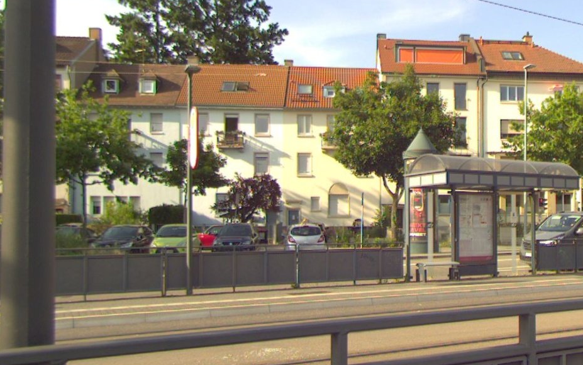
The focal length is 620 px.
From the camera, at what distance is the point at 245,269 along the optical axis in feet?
45.2

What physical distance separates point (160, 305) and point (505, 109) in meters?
42.7

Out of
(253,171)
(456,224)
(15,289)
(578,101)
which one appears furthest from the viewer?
(253,171)

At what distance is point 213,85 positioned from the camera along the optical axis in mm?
51098

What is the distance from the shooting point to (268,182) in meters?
43.4

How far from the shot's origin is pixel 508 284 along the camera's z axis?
1279 cm

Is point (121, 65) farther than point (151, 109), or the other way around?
point (121, 65)

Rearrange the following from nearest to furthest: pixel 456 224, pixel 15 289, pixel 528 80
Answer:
1. pixel 15 289
2. pixel 456 224
3. pixel 528 80

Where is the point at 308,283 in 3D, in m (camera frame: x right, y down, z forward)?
(0.40, 2.14, 13.75)

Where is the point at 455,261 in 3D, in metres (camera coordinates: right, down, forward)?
(4.27, 1.98, 15.69)

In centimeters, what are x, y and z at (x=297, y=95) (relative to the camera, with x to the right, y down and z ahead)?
(62, -648, 4943)

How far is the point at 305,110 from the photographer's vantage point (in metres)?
49.2

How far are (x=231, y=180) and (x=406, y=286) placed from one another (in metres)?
31.3

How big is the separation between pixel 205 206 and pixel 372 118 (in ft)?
59.0

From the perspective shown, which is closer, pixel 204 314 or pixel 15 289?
pixel 204 314

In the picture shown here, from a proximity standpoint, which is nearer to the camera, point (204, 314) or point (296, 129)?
point (204, 314)

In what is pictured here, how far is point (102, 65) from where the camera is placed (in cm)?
5411

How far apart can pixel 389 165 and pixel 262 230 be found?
1119 cm

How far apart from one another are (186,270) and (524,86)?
41472 mm

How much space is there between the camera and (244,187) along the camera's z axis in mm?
42518

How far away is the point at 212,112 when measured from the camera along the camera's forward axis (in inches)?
1955

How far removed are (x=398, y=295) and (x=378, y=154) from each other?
26.8 meters

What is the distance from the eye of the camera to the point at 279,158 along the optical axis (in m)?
49.1
